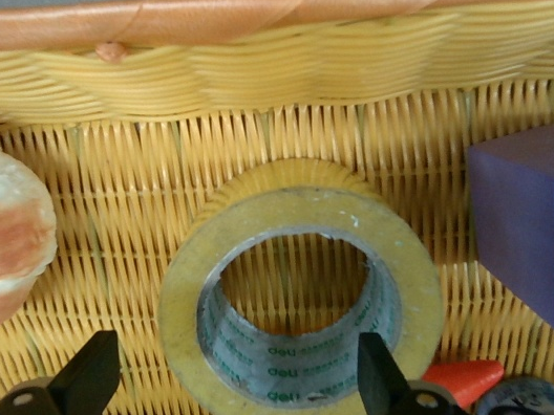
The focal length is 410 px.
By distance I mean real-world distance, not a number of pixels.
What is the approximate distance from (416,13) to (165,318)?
0.136 m

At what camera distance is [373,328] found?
18.4 cm

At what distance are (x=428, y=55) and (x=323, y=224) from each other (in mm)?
72

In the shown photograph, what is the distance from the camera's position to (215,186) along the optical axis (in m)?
0.190

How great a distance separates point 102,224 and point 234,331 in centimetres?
8.3

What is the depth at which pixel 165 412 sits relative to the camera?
233 mm

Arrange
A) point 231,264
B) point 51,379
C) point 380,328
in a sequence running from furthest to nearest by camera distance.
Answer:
point 231,264 > point 380,328 > point 51,379

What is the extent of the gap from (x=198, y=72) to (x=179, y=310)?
0.293 feet

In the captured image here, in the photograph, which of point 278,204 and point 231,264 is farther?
point 231,264

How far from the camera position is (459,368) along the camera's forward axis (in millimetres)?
206

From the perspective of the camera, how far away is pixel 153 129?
18.2cm

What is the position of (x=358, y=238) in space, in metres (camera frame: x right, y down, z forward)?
(0.029, 0.011, 0.147)

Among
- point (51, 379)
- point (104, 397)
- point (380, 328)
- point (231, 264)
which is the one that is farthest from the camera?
point (231, 264)

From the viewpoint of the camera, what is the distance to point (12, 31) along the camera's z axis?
0.115 meters

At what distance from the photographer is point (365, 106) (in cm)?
18.2

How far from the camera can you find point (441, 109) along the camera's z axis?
0.181 meters

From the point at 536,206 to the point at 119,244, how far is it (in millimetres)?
178

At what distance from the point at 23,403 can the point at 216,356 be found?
8.2 centimetres

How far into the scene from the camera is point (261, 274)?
0.205 m

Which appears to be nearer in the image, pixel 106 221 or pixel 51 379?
pixel 51 379

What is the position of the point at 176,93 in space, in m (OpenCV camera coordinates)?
(-0.040, -0.045, 0.159)

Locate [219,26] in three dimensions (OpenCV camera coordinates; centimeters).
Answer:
(-1.7, -5.3, 11.8)
